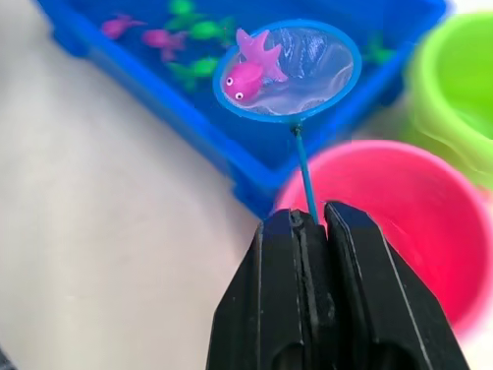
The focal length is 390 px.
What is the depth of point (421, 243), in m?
0.237
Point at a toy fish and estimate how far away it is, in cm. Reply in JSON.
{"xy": [115, 27], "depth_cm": 32.3}
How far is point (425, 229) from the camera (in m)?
0.231
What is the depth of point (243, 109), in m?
0.196
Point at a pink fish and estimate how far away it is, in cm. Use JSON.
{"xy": [244, 81], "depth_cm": 20.1}
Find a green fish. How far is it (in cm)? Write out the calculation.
Pixel: (204, 30)
Edge pixels: (189, 31), (234, 31)
Apparent span = 234 - 189 = 45 px
Physical span: about 3.8 cm
Distance = focal length * physical span / apparent span = 390 * 3.8 / 45 = 32.9 cm
